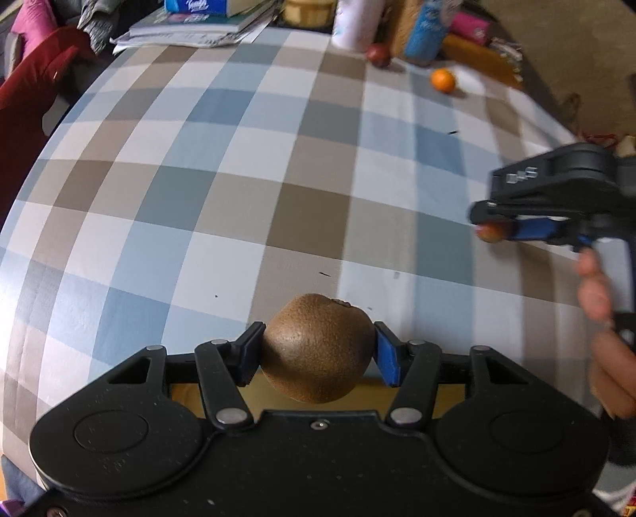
The distance from the camera to the table seen at (223, 207) comes out to 9.9 inches.
The distance from the camera to the kiwi seen at (318, 348) comes out to 4.7 inches.
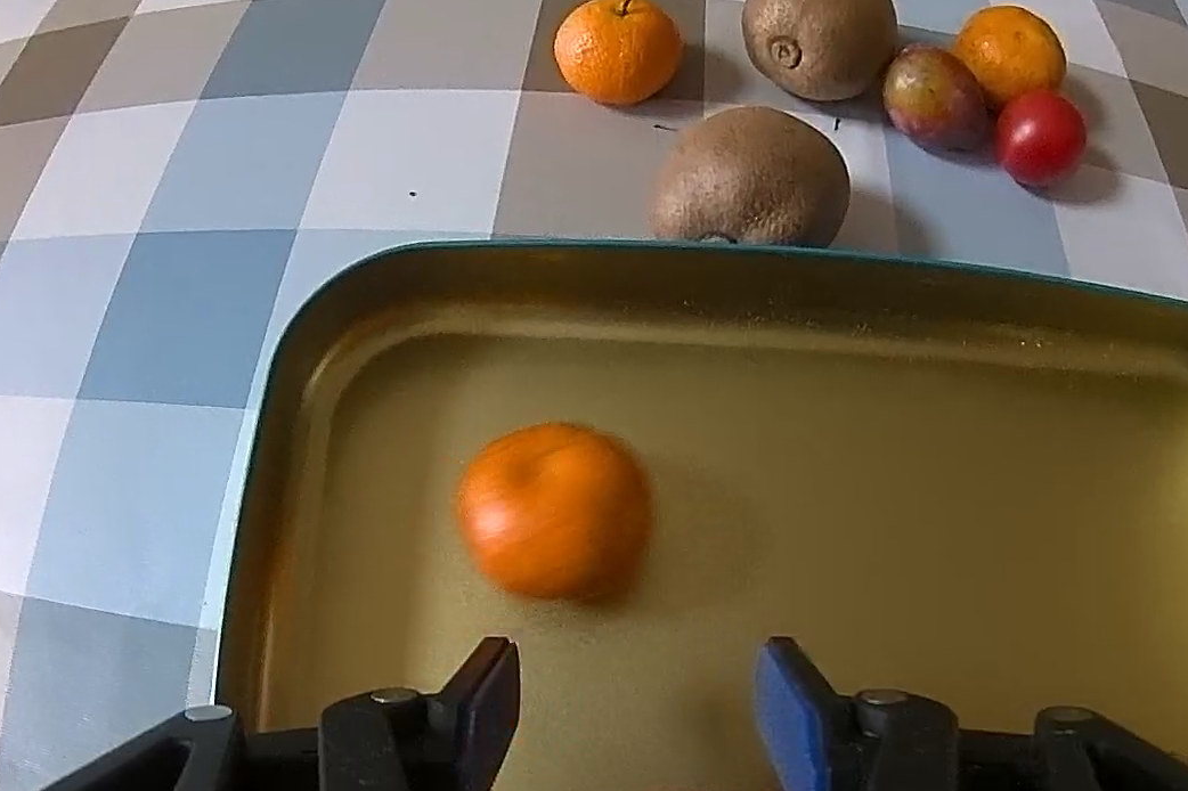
The distance from the camera to the orange seen at (552, 511) comes out to 7.3 inches.
The distance from the camera to the plum seen at (935, 97) comes out to 10.0 inches.
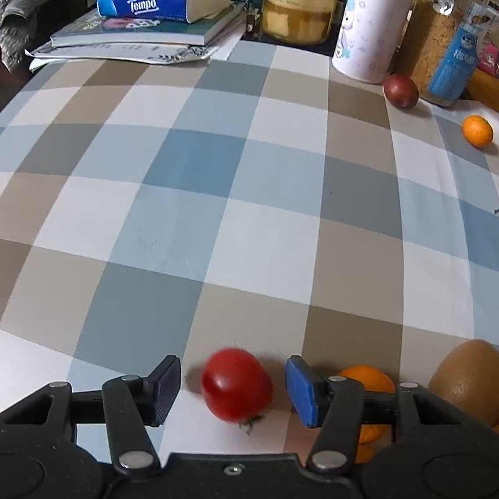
The distance from the camera to the red tomato seen at (236, 384) comes out to 5.6 inches.
